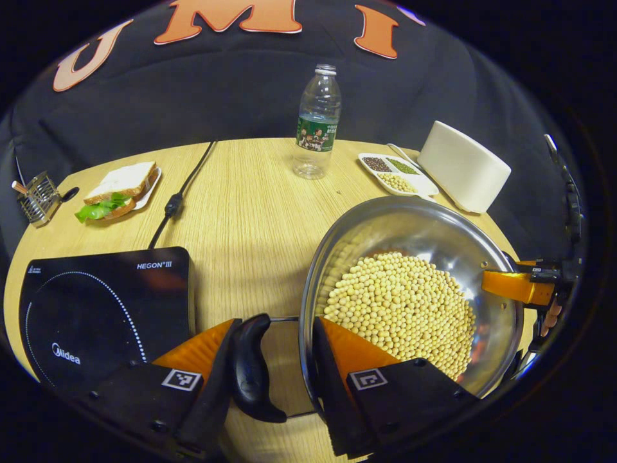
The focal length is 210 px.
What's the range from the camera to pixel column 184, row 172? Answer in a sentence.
The distance from the camera to pixel column 184, row 172 is 10.6 in.
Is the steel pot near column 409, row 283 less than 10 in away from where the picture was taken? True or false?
true
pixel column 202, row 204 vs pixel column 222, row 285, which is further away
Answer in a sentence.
Looking at pixel column 202, row 204 and pixel column 222, row 285, the one further back is pixel column 202, row 204.
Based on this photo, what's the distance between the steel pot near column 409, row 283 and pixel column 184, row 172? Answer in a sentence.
The vector from the steel pot near column 409, row 283 to pixel column 184, row 172 has a length of 14.1 in.
